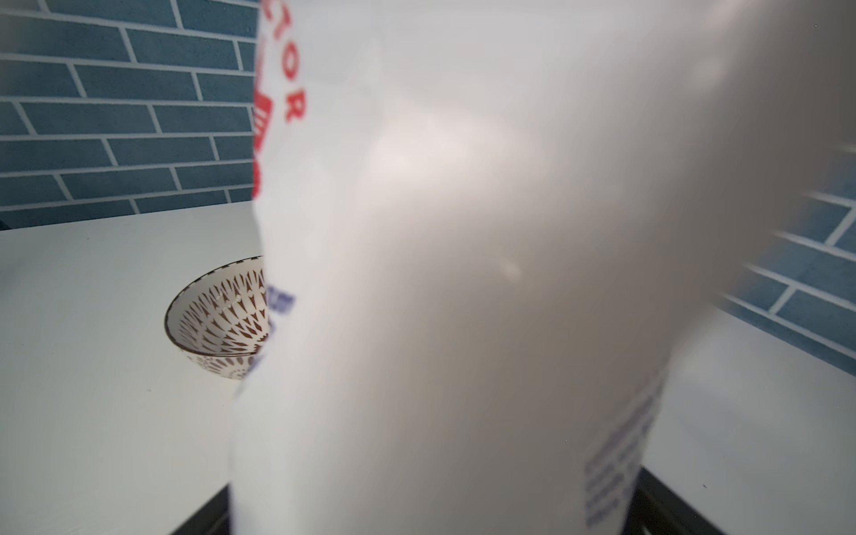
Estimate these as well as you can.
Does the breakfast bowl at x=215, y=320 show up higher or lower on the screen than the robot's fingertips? The breakfast bowl at x=215, y=320 is higher in the camera image.
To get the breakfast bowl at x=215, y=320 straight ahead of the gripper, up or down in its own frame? In gripper coordinates, the vertical direction toward the breakfast bowl at x=215, y=320 is down.
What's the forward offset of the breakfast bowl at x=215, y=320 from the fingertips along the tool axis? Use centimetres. Depth-wise, along the approach, the breakfast bowl at x=215, y=320 lies in front of the fingers by 13.3cm.
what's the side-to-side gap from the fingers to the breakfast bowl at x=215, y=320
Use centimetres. To be in line with the breakfast bowl at x=215, y=320, the fingertips should slide 17.2cm to the left.
